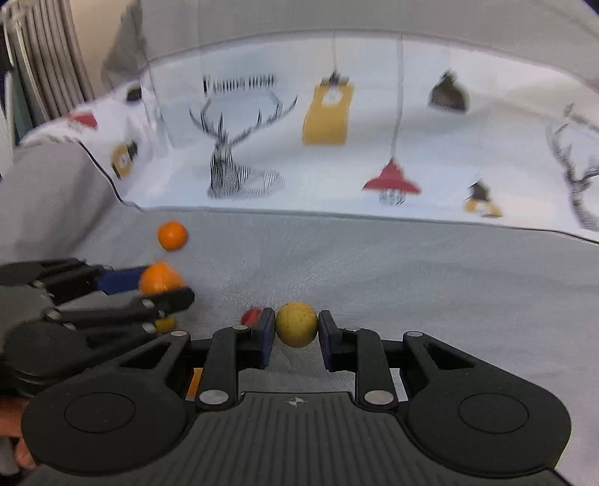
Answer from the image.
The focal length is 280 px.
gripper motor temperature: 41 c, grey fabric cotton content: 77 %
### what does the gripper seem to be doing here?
it seems to be picking up a small round yellow fruit or ball from the grey fabric.

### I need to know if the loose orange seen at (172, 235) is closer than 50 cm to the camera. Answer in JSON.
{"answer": true}

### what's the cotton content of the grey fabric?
the grey fabric's cotton content is 77 %.

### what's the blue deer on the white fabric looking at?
the deer isn't blue, it's dark grey

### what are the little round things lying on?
a grey fabric surface, maybe a couch or bed

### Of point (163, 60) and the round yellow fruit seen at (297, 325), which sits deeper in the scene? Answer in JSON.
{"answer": "point (163, 60)"}

